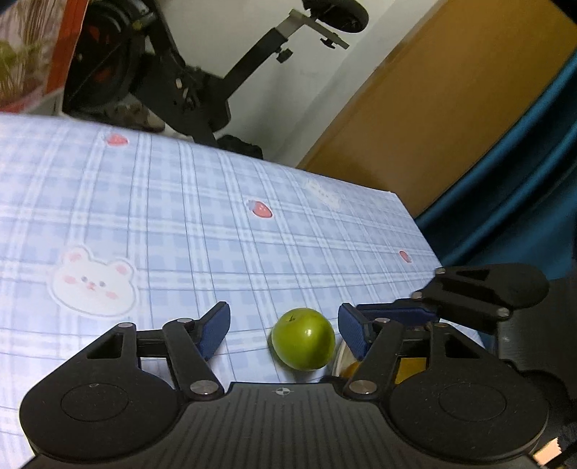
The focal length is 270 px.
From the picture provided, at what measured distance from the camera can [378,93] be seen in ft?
1.459

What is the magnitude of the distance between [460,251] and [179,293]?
25.50 inches

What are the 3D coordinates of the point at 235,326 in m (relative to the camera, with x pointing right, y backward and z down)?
(-0.033, -0.177, 0.057)

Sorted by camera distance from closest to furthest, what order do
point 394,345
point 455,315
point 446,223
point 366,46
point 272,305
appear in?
point 394,345 → point 455,315 → point 272,305 → point 446,223 → point 366,46

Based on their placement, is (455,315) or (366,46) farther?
(366,46)

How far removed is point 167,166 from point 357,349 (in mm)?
225

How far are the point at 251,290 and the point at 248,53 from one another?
29.74 inches

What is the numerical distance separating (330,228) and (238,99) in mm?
939

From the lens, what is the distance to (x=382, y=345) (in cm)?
8.7

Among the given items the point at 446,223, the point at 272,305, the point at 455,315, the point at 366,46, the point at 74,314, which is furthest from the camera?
the point at 366,46

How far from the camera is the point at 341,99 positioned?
903mm

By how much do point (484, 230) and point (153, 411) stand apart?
693 mm

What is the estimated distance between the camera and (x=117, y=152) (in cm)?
20.9

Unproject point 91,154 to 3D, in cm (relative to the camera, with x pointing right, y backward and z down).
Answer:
(-17.4, -18.8, -7.9)

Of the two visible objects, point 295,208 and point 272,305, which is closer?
point 272,305

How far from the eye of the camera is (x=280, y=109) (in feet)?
3.440

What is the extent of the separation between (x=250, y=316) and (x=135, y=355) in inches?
4.84

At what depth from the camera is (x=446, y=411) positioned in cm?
4.3

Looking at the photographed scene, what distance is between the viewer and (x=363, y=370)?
7.0 cm

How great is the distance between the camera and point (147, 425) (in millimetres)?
42

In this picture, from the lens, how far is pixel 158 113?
803mm

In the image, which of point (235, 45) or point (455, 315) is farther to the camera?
point (235, 45)

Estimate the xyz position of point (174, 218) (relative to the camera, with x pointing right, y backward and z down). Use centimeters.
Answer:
(-8.8, -20.3, -2.0)
